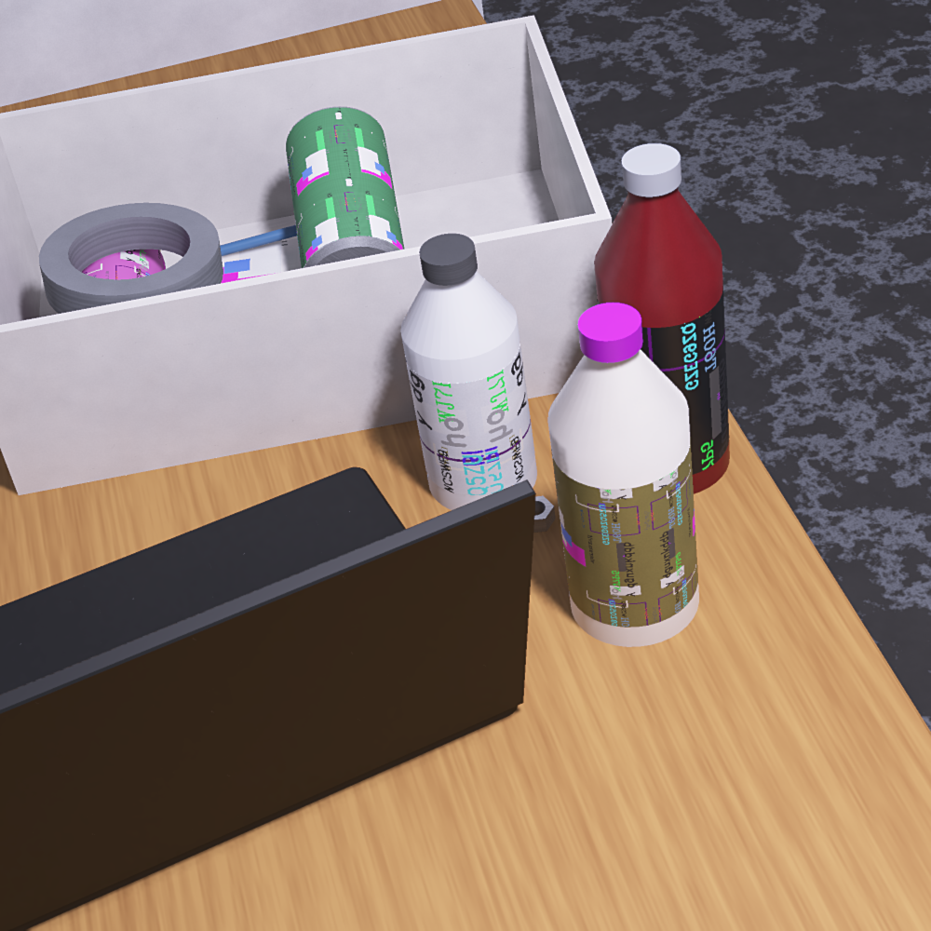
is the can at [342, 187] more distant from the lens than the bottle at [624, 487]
Yes

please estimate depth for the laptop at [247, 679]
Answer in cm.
78.4

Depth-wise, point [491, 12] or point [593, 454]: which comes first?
point [593, 454]

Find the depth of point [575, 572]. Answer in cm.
95.1

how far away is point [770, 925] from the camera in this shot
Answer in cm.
82.7

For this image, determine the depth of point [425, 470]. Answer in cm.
109.4

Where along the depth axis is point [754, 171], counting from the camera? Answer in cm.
251.4

